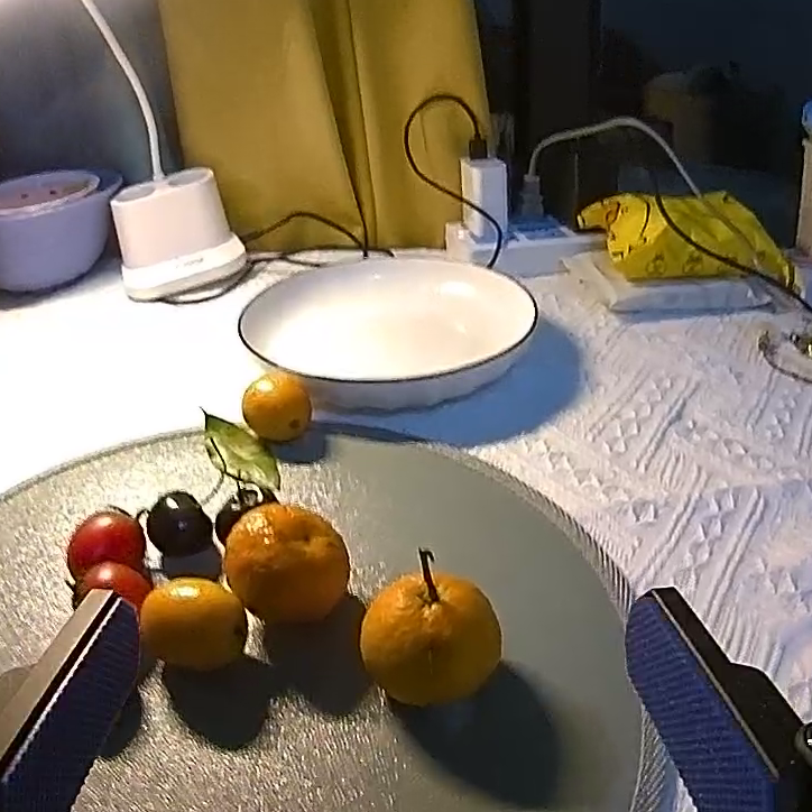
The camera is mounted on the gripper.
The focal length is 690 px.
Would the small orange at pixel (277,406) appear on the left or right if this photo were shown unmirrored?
left
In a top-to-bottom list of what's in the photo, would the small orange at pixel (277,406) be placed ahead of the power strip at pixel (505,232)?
no
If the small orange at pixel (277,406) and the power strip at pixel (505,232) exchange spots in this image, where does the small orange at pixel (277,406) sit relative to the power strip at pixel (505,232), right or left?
right
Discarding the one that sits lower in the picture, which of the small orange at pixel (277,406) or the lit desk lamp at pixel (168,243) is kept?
the lit desk lamp
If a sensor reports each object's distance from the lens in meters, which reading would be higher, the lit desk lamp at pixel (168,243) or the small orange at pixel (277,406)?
the lit desk lamp
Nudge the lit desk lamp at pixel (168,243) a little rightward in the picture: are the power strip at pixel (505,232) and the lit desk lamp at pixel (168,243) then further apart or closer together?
closer together
